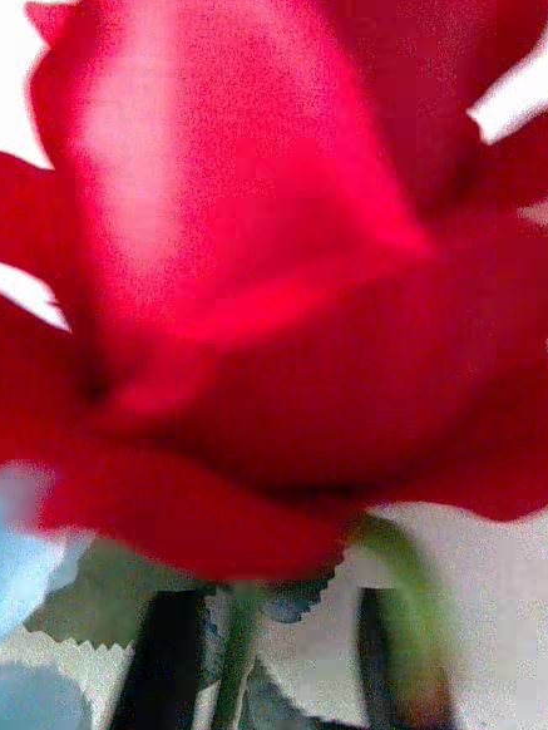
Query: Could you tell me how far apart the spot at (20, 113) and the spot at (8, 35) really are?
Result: 2.0cm
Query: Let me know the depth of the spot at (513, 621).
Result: 10.6cm
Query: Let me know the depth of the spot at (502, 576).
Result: 10.6cm
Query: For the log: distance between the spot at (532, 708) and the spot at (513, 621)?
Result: 1.9cm
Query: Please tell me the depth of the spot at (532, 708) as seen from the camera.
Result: 10.6cm
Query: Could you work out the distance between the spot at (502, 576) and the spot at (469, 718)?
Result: 3.3cm
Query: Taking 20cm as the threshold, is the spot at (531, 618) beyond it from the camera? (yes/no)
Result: No
